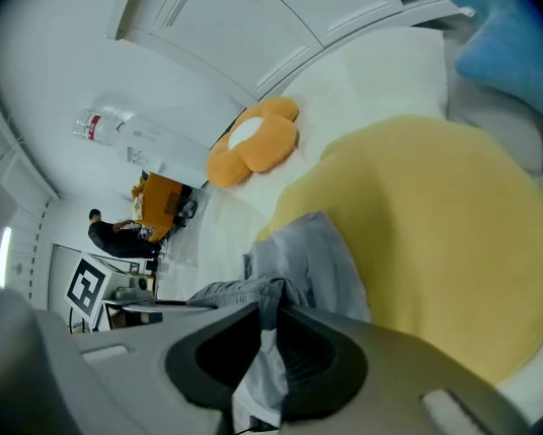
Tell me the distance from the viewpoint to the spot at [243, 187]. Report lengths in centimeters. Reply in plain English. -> The estimated depth of the spot at [243, 187] from the camera is 36 cm.
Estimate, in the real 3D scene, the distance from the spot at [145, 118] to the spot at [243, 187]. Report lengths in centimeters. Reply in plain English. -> The distance from the spot at [145, 118] to the spot at [243, 187] is 126 cm.
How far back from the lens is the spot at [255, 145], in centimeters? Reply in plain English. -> Seen from the camera, the spot at [255, 145] lies at a depth of 29 cm.
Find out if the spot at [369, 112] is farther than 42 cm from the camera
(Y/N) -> N.
